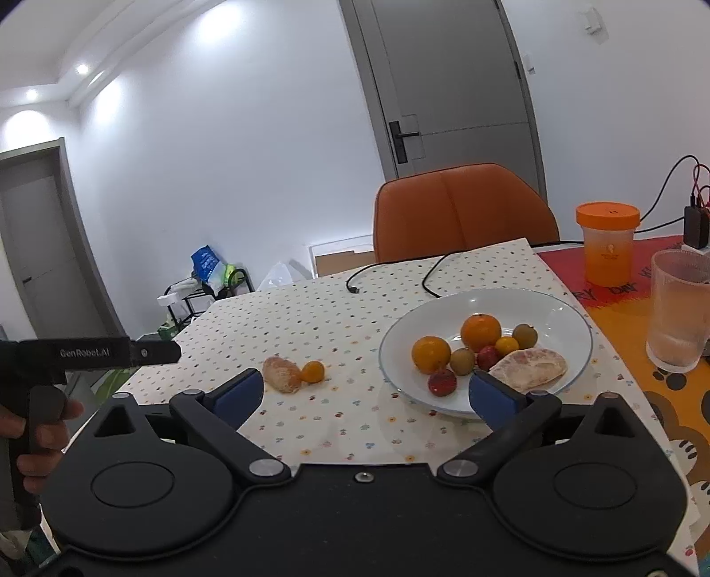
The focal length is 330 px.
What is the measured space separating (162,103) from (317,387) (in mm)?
2312

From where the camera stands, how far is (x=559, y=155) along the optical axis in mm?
1295

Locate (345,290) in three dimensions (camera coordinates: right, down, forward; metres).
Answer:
(-0.035, -0.005, 0.598)

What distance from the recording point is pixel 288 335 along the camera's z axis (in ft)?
1.591

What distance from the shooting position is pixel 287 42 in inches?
57.33

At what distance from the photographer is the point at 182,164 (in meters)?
1.824

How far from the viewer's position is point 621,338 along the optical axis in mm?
284

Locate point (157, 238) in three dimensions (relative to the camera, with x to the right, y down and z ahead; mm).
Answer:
(-1529, -406, 2075)

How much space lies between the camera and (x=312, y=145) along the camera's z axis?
1.709 metres

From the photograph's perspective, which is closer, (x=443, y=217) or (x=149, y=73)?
(x=443, y=217)

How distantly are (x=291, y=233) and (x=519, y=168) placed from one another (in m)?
1.371

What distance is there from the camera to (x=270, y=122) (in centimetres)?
167.3

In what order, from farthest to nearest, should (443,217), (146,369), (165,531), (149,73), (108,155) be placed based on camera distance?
1. (108,155)
2. (149,73)
3. (443,217)
4. (146,369)
5. (165,531)

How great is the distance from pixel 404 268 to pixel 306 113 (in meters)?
1.443

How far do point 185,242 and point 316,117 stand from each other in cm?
123.1

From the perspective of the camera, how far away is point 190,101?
164.2cm

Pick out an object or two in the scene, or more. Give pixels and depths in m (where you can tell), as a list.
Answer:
- small orange fruit (313, 372): 0.356 m
- white plate (555, 311): 0.313 m
- clear glass (679, 306)
- orange-lidded cup (608, 244): 0.358 m

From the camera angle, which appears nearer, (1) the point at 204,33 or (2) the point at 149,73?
(1) the point at 204,33
